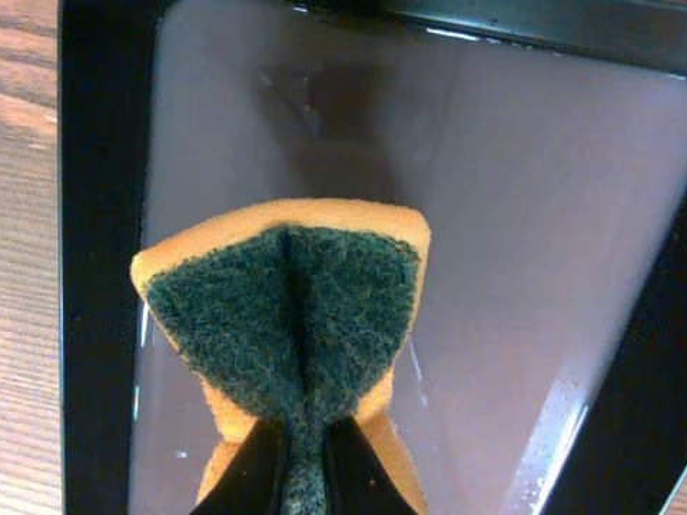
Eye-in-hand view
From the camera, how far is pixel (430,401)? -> Around 18.2 centimeters.
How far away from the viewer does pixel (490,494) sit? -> Around 19.5 centimeters.
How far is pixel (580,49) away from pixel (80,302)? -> Around 16.5 centimeters.
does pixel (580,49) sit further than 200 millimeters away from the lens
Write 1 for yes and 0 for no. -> 0
